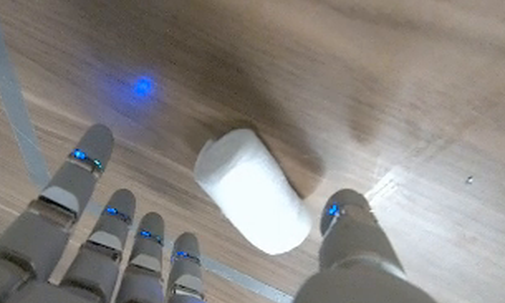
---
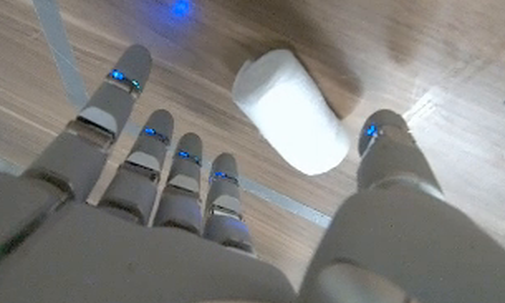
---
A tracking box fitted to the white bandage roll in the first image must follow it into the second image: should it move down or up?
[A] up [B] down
A
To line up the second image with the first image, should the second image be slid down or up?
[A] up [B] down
B
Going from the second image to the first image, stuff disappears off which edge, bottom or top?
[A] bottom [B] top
A
